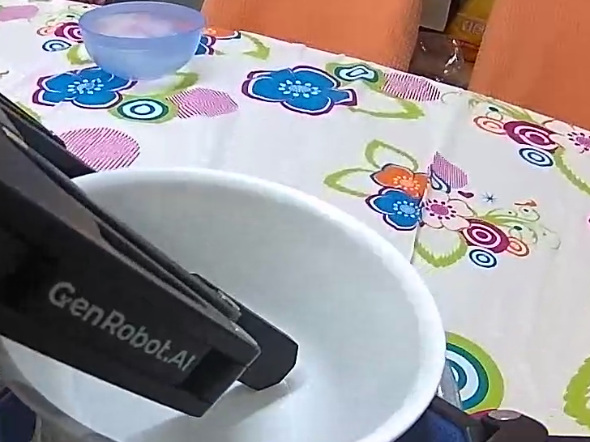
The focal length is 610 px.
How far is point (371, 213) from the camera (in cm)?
33.2
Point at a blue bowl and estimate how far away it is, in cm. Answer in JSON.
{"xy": [163, 45], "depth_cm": 42.7}
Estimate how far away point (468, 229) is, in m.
0.325
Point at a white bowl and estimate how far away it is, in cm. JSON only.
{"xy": [280, 249], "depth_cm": 16.9}
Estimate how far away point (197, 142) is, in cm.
38.5
